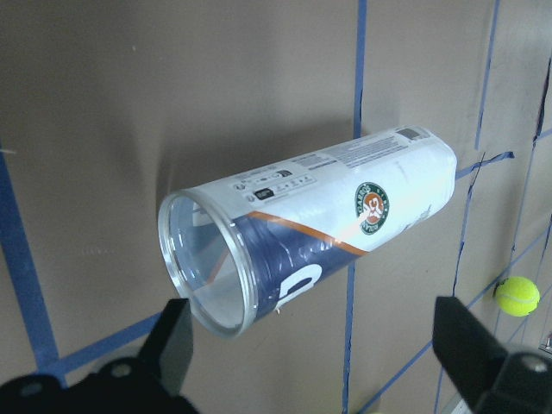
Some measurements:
Would you say the end effector should go up or down, in its camera view, to point directly at the can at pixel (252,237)?
(A) down (B) up
(B)
How far in front of the tool tip does the can sit along the approach axis, ignoring sideways offset? No need to be exact.
2 cm
Which way should the end effector shift to line up with the can, left or right?
(A) right (B) left
(B)
